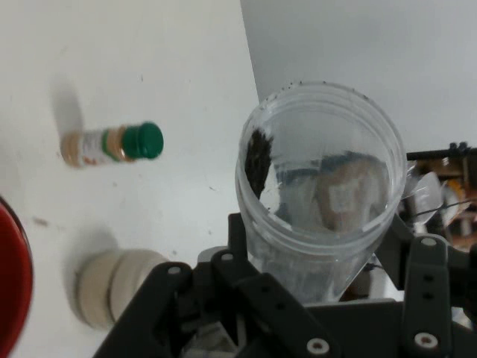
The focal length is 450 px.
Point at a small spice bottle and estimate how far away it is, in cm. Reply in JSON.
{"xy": [130, 143], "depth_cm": 41.8}
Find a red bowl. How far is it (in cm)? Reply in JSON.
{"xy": [16, 257], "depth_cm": 34.3}
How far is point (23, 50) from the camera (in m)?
0.42
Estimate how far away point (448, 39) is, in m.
1.01
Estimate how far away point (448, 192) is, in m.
2.24
